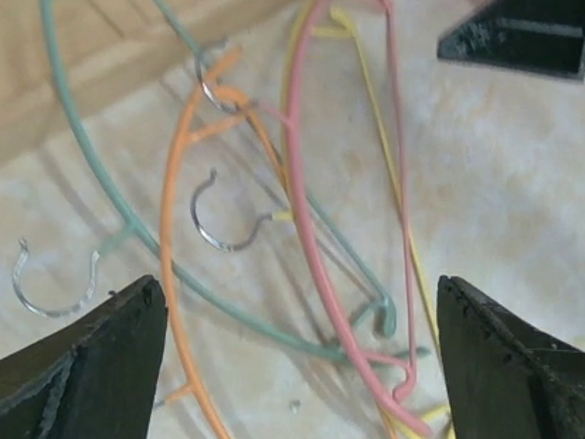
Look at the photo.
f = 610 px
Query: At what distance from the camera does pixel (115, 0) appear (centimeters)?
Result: 48.5
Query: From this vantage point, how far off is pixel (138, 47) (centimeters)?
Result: 42.8
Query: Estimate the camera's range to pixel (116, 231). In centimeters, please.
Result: 44.2
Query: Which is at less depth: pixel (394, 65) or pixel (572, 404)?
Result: pixel (572, 404)
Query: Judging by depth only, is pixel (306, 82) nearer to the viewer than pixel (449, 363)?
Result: no
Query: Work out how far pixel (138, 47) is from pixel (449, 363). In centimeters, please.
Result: 35.8
